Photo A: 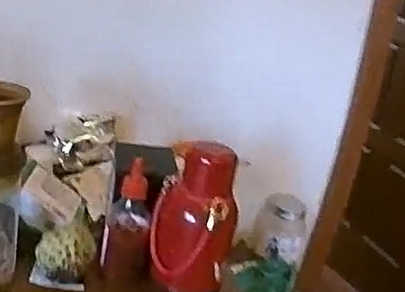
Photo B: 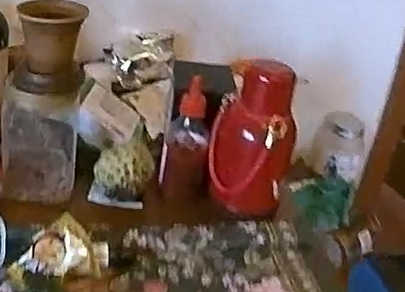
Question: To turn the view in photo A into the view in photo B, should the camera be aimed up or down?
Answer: down

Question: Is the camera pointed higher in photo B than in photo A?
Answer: no

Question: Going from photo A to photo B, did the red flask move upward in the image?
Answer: yes

